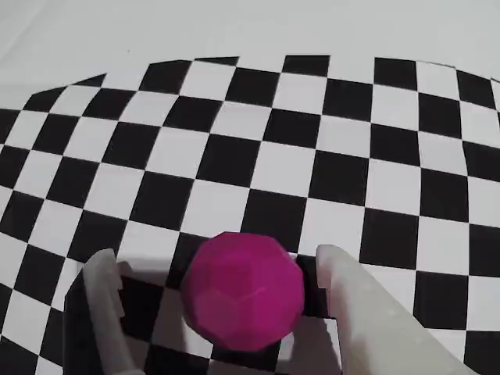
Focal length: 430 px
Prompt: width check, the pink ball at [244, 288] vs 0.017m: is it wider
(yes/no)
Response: yes

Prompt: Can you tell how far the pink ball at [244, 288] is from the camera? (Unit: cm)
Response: roughly 10.1cm

